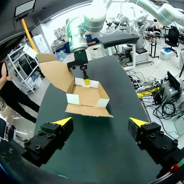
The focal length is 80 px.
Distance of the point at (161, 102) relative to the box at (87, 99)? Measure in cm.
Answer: Somewhere around 110.6 cm.
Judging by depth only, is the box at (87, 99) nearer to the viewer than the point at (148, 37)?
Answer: Yes.
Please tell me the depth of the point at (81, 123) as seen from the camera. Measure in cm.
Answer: Roughly 36.4 cm from the viewpoint.
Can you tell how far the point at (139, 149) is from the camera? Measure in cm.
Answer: 20.4 cm, roughly.
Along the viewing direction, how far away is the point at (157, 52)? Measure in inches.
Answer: Close to 72.9 in.
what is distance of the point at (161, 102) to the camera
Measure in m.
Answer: It's about 0.818 m away.
